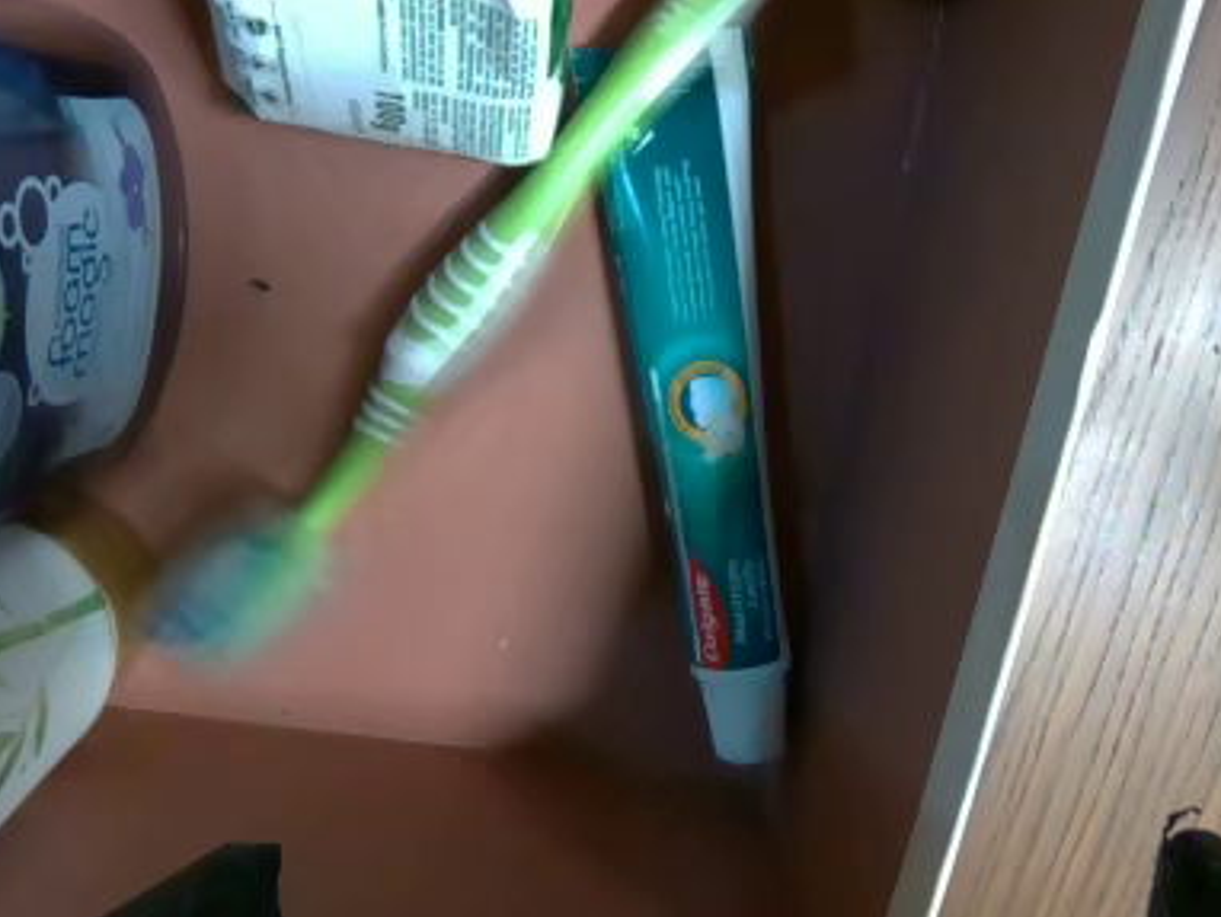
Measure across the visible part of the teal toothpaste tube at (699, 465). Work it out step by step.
Actual size ≈ 13.0 cm
Edge pixels: (675, 101), (718, 751)
Size in pixels = √((718 - 675)² + (751 - 101)²) = 651 px
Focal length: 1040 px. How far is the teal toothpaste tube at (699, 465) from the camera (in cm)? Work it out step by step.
Depth = focal length × actual size / size in pixels = 1040 × 13.0 / 651 = 20.8 cm
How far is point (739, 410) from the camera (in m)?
0.203
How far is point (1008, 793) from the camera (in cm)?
25.8
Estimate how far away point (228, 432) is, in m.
0.208
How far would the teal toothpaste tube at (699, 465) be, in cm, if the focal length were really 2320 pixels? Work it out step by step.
Depth = focal length × actual size / size in pixels = 2320 × 13.0 / 651 = 46.3 cm
